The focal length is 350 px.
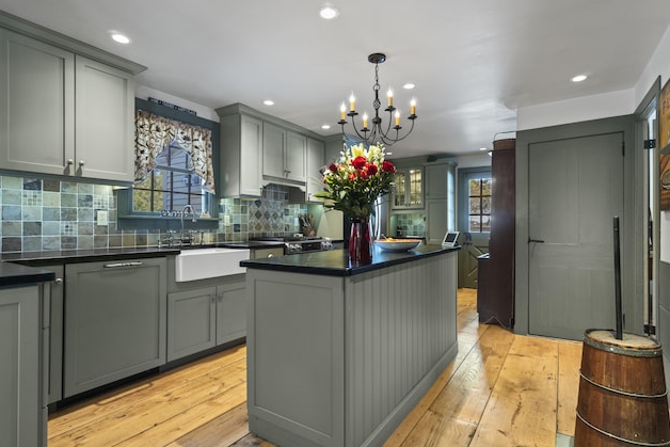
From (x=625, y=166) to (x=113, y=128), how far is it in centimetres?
437

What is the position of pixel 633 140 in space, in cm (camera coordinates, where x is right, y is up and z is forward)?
(269, 75, 317)

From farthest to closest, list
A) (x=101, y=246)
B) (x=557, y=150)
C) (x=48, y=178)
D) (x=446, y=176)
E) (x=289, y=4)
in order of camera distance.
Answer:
(x=446, y=176) > (x=557, y=150) > (x=101, y=246) > (x=48, y=178) > (x=289, y=4)

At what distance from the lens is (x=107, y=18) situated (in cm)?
215

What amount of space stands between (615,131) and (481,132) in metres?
1.69

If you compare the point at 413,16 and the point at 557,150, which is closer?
the point at 413,16

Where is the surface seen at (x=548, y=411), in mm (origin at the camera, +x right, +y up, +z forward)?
(1304, -1145, 2147)

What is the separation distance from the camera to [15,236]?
2.43m

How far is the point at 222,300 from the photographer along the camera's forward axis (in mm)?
3109

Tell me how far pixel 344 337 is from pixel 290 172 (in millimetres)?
3085

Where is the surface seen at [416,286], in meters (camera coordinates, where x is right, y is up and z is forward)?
(0.52, -0.40, 2.23)

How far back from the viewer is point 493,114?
4.03 metres

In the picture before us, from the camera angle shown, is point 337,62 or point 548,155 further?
point 548,155

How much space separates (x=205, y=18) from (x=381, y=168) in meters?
1.44

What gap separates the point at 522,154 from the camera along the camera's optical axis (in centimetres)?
370

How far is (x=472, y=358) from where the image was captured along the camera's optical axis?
3.00m

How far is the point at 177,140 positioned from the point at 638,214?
431 centimetres

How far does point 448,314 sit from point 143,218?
109 inches

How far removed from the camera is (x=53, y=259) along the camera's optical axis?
2080mm

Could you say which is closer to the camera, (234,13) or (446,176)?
(234,13)

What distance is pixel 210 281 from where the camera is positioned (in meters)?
3.02

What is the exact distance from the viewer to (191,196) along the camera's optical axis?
368cm

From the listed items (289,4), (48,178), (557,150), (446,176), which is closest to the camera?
(289,4)
